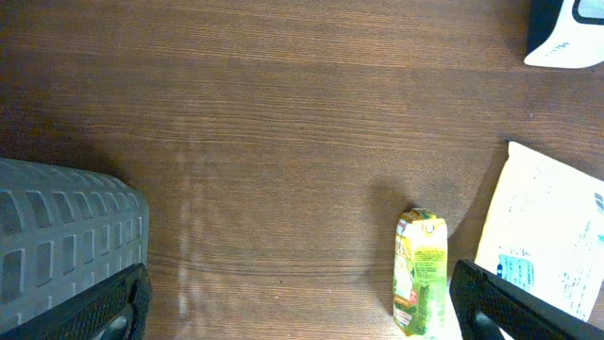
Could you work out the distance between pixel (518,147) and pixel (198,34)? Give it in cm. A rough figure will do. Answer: Somewhere around 43 cm.
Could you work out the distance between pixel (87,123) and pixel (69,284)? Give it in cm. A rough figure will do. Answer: Somewhere around 24 cm.
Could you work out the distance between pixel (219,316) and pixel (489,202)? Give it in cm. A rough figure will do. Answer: Somewhere around 37 cm.
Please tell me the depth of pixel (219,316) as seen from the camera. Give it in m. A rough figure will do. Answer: About 0.38 m from the camera.
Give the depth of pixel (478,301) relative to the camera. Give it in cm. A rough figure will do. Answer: Approximately 8 cm.
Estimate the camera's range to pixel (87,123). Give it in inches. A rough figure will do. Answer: About 15 in.
